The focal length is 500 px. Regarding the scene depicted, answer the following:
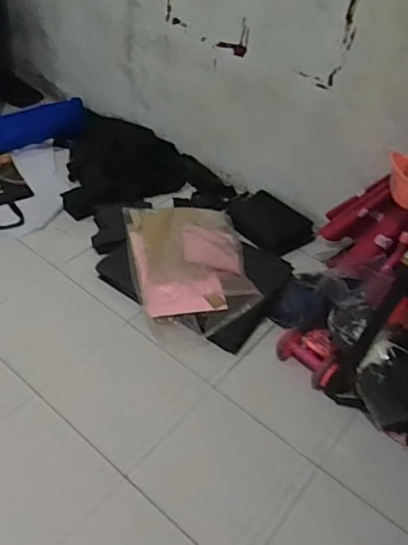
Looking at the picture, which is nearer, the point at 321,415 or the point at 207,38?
the point at 321,415

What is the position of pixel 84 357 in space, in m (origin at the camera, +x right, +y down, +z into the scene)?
(-0.419, 0.297, 1.753)

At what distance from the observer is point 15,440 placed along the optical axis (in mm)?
1462

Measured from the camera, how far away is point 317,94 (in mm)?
1904

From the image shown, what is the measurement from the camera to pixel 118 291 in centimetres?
186.0

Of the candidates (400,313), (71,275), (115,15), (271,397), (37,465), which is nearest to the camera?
(37,465)

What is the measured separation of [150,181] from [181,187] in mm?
149

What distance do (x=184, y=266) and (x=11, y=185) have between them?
0.958 m

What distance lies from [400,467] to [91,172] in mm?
1634

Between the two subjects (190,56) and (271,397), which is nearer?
(271,397)

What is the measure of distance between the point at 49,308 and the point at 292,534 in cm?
111.3

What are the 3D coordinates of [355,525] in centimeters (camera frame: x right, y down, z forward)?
(41.5, 69.3, 139.1)

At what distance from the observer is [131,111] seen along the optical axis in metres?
2.433

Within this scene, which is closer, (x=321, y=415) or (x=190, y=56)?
(x=321, y=415)

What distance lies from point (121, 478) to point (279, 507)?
18.00 inches

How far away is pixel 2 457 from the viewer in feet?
4.661

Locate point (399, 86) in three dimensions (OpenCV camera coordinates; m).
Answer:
(0.643, -0.613, 1.675)

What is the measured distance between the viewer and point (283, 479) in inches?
57.91

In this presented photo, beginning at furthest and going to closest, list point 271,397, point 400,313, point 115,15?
1. point 115,15
2. point 271,397
3. point 400,313

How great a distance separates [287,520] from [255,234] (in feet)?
3.563

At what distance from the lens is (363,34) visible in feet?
5.393

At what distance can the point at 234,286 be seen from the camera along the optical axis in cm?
181.4

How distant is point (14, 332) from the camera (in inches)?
71.18
